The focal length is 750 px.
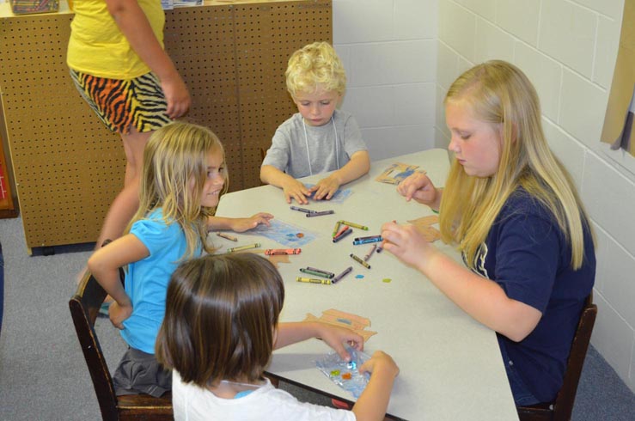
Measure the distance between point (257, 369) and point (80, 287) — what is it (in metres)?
0.61

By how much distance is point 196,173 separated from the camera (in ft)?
6.65

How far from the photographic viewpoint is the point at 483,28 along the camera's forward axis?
3.45 metres

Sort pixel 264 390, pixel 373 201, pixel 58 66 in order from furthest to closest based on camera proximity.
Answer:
pixel 58 66, pixel 373 201, pixel 264 390

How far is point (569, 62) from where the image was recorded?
2.70 meters

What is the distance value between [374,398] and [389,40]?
292 centimetres

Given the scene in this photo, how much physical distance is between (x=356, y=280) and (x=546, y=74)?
1.42 meters

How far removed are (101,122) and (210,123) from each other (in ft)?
1.77

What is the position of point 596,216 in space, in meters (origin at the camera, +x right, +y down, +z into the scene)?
(1.01, 0.02, 2.73)

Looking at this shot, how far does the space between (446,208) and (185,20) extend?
201cm

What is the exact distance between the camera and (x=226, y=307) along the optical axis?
53.1 inches

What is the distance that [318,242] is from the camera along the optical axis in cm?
214

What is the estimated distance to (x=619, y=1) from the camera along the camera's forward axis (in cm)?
236

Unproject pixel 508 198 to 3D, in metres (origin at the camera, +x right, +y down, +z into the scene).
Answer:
(0.44, -0.03, 1.75)

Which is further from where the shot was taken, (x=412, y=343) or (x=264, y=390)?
(x=412, y=343)

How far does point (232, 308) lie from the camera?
4.43 ft

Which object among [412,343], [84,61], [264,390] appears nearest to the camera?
[264,390]

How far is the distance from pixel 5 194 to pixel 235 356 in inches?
129

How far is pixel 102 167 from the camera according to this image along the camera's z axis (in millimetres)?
3693

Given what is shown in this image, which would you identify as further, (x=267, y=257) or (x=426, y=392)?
(x=267, y=257)

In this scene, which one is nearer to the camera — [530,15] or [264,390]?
[264,390]

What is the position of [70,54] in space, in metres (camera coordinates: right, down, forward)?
(-0.96, -0.61, 2.94)

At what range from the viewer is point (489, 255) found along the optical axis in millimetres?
1802
